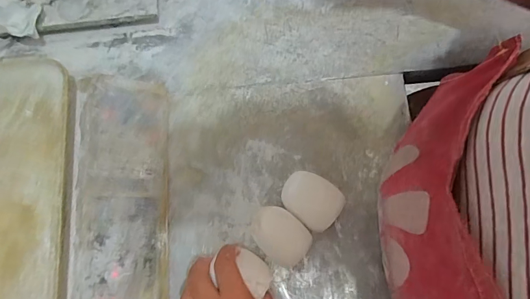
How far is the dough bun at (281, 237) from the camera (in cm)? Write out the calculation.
Edges: (255, 212), (302, 259)
Real size ≈ 7.3 cm
Size in pixels = √((302 − 255)² + (259 − 212)²) = 66 px
Focal length ≈ 360 px
Distance from the camera = focal length × real size / size in pixels = 360 × 7.3 / 66 = 39.8 cm
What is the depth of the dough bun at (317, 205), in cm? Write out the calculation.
Edges: (287, 178), (336, 219)
Real size ≈ 7.2 cm
Size in pixels = √((336 − 287)² + (219 − 178)²) = 64 px
Distance from the camera = focal length × real size / size in pixels = 360 × 7.2 / 64 = 40.5 cm
